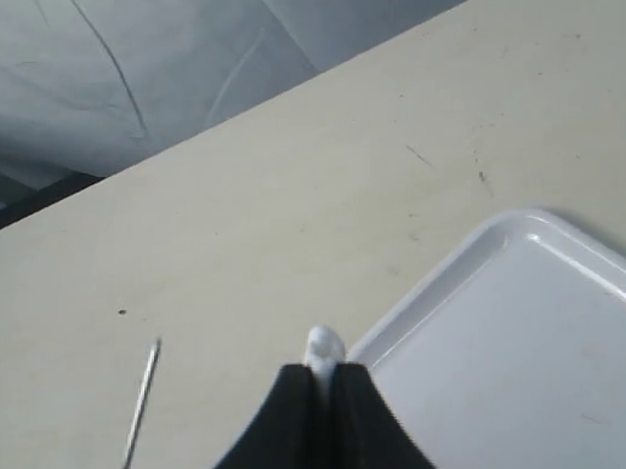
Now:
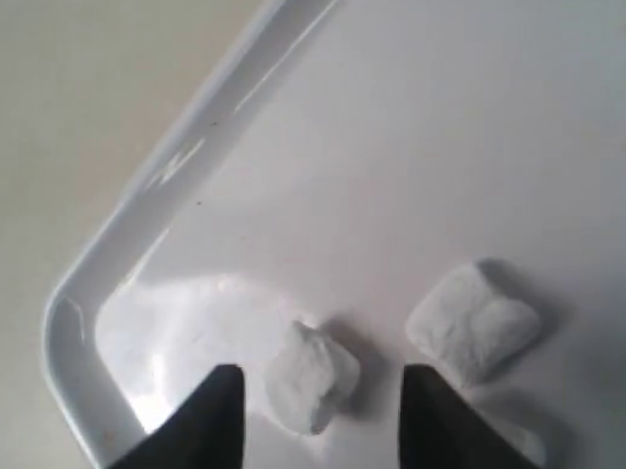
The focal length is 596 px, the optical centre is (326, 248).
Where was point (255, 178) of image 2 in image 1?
hidden
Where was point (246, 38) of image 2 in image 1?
[379, 331]
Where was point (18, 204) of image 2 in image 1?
[209, 412]
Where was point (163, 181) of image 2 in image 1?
hidden
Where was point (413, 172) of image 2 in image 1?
[471, 417]
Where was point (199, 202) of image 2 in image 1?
hidden
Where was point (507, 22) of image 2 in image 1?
[523, 343]
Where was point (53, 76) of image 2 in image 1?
[247, 335]
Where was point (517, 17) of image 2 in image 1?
[528, 342]
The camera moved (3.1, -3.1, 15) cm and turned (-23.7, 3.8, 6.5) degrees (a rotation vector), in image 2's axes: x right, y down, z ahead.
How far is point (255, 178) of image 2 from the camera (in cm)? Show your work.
Same point in image 1: hidden, so can't triangulate
Estimated depth: about 20.0 cm
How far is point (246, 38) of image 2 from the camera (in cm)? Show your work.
Same point in image 1: (379, 331)
Lens distortion: small
With the camera's turn undone = (379, 331) rotated by (23.7, -3.8, -6.5) degrees = (335, 76)
Shift in x = 335 - 246 = 89 px
Pixels from centre = 335 - 326 = 9 px
Depth = (focal length * move right - pixels from centre * move ahead) / shift = (596 * 3.1 - 9 * 15) / 89 = (1847.6 - 135) / 89 = 1712.6 / 89 = 19.2 cm
